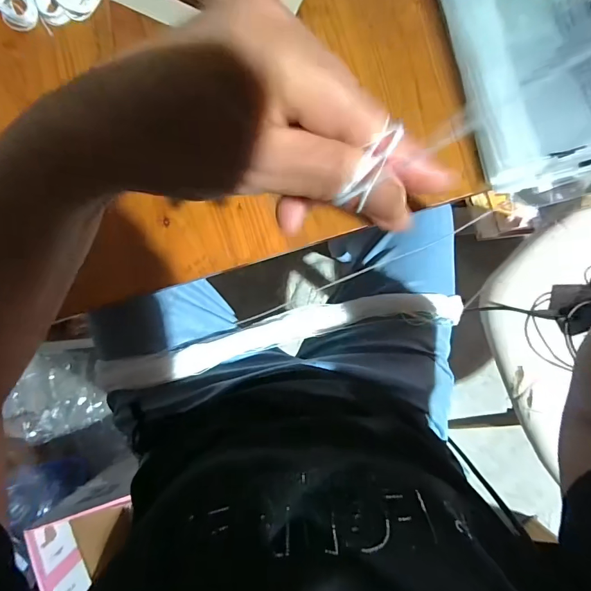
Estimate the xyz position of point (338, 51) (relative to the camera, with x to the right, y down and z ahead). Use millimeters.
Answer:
(39, -225, 341)

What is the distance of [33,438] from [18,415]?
9.2 cm

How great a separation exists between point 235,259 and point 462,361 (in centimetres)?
96.2

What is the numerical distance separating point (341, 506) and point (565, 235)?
0.56 metres

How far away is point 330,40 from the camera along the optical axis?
0.34 meters

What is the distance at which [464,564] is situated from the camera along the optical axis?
215 mm

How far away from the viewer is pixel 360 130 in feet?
0.40

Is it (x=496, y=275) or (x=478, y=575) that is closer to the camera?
(x=478, y=575)

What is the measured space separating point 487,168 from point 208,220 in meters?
0.25

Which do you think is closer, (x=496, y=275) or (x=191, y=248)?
(x=191, y=248)

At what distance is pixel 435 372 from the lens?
489 mm

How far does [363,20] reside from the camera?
13.49 inches

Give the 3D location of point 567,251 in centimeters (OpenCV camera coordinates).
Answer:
(40.3, -6.7, 58.2)

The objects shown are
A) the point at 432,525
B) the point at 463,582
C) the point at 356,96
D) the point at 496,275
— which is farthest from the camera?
the point at 496,275

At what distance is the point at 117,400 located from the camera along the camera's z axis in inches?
16.89

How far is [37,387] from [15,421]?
0.12 m

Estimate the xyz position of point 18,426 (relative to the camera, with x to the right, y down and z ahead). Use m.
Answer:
(-0.816, 0.383, 1.049)

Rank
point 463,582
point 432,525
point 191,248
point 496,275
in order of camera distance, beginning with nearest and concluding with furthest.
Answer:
point 463,582, point 432,525, point 191,248, point 496,275

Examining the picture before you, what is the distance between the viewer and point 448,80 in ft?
1.10

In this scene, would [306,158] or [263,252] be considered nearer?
[306,158]

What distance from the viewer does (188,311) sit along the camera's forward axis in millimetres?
437

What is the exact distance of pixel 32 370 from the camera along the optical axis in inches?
40.26

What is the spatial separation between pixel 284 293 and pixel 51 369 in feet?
2.35
